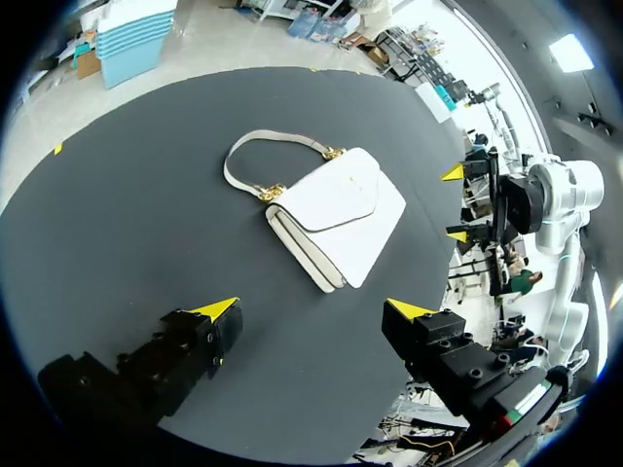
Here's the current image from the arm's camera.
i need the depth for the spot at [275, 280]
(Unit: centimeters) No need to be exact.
The camera is 24 centimetres from the spot at [275, 280].
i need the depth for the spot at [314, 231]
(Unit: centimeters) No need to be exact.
The camera is 22 centimetres from the spot at [314, 231].
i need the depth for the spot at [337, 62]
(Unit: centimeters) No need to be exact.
The camera is 235 centimetres from the spot at [337, 62].
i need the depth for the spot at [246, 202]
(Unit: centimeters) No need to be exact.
The camera is 25 centimetres from the spot at [246, 202].
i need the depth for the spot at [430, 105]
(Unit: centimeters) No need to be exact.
The camera is 112 centimetres from the spot at [430, 105].
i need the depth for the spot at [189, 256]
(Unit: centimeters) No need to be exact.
The camera is 20 centimetres from the spot at [189, 256].
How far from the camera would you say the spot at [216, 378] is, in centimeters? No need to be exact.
17 centimetres or so.
